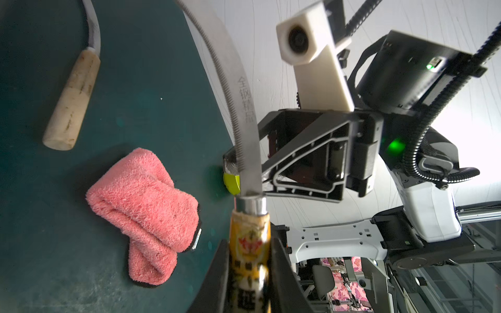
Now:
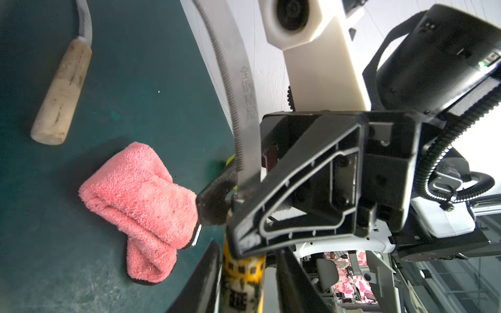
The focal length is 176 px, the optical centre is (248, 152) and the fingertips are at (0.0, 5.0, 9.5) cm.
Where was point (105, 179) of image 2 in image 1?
[111, 184]
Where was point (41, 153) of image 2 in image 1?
[52, 159]
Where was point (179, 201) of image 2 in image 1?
[180, 205]
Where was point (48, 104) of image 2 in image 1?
[59, 112]
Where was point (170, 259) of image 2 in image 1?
[170, 262]
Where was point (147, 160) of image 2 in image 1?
[150, 165]
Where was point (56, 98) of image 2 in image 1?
[67, 107]
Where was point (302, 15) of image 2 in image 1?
[305, 43]
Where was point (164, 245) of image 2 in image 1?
[166, 248]
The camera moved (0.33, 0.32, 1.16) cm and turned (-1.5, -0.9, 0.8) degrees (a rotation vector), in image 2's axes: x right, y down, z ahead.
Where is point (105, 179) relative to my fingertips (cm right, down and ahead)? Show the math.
Same point in image 1: (111, 184)
Lens distortion: small, but non-square pixels can throw off triangulation
Depth ≈ 17.5 cm
Right of the camera ≈ -14.3 cm
Down from the camera ≈ 2.5 cm
Offset = (right, down, depth) - fingertips = (-14.3, 2.5, 17.5) - (0.0, 5.0, 9.5) = (-14.3, -2.5, 8.0) cm
Between the fingers? no
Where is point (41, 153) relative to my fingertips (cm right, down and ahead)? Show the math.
Same point in image 1: (52, 159)
Lens distortion: small
Without the rotation = (52, 159) rotated by (1.5, 0.9, -0.8) degrees = (58, 157)
Parallax in x = 58 - 41 = 17 px
Pixels from centre = 58 - 248 = -190 px
Depth = (focal length · move right - pixels from centre · move ahead) / parallax = (176 · 0.33 - (-190) · 1.16) / 17 = (58.08 - (-220.4)) / 17 = 278.48 / 17 = 16.4 cm
Right of the camera = (x - centre x) · depth / focal length = (41 - 248) · 16.4 / 176 = -19.3 cm
Down from the camera = (y - centre y) · depth / focal length = (153 - 152) · 16.4 / 176 = 0.1 cm
Offset = (right, down, depth) - fingertips = (-19.3, 0.1, 16.4) - (0.0, 5.0, 9.5) = (-19.3, -4.9, 6.9) cm
Between the fingers? no
